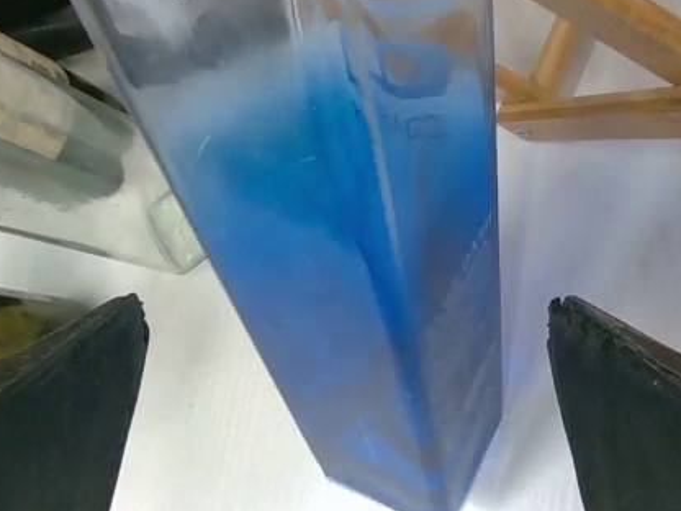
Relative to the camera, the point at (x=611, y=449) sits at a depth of 11 cm.
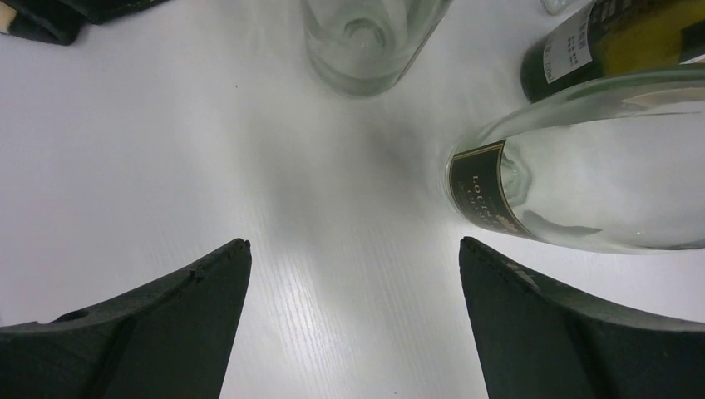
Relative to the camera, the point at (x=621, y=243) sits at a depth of 15 cm.
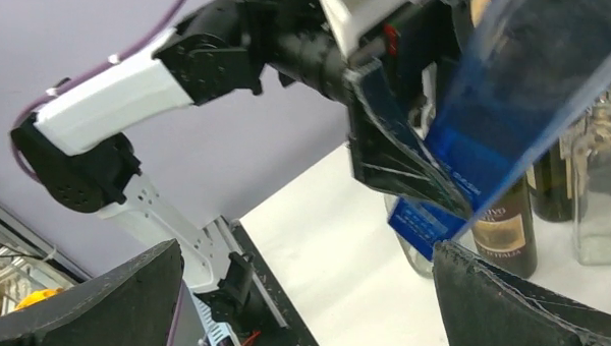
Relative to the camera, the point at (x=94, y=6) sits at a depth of 71 cm.
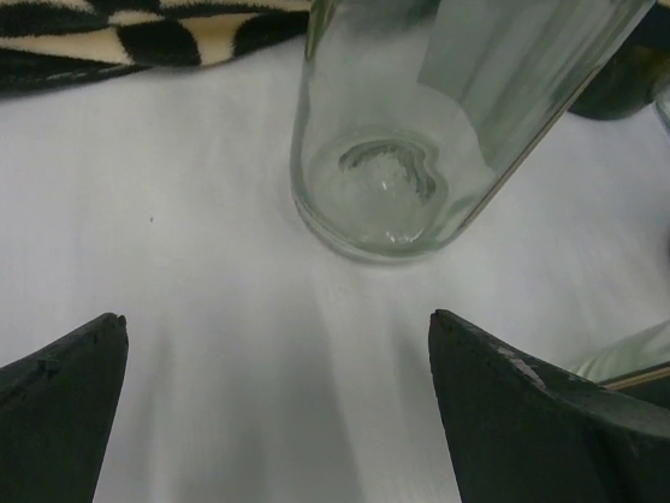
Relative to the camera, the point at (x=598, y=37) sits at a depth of 12 cm.
